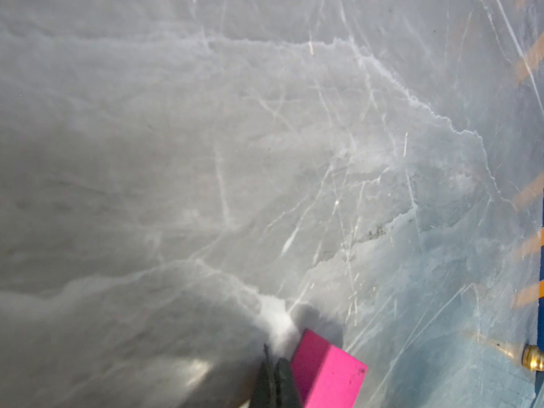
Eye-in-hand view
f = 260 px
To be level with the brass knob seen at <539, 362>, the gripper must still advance 5.9 inches.
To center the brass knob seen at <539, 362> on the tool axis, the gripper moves 12.7 inches to the right and 7.6 inches down.
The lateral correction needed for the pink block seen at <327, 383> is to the right.
